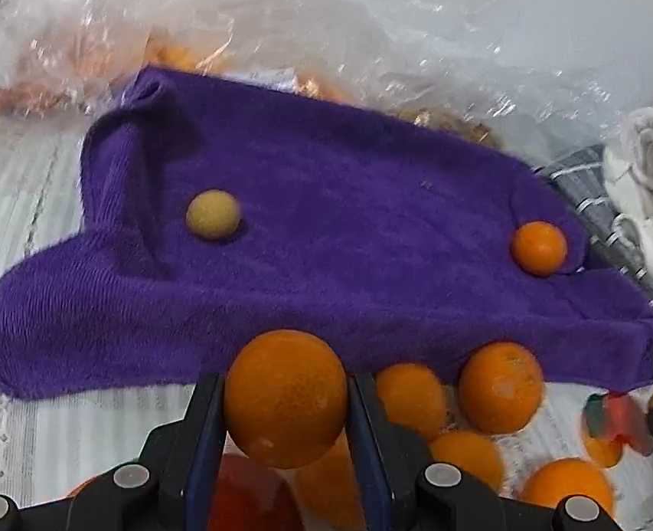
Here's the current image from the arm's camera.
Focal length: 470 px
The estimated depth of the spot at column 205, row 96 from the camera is 29.3 cm.
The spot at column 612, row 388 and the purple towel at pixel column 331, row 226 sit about 20.6 cm from each other.
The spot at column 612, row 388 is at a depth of 25.4 cm.
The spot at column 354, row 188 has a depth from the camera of 31.0 cm.
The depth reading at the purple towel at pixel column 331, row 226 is 26.7 cm.
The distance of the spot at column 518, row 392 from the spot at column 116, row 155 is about 20.4 cm.
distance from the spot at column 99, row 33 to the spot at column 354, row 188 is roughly 20.1 cm
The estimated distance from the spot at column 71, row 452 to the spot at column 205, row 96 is 24.0 cm.
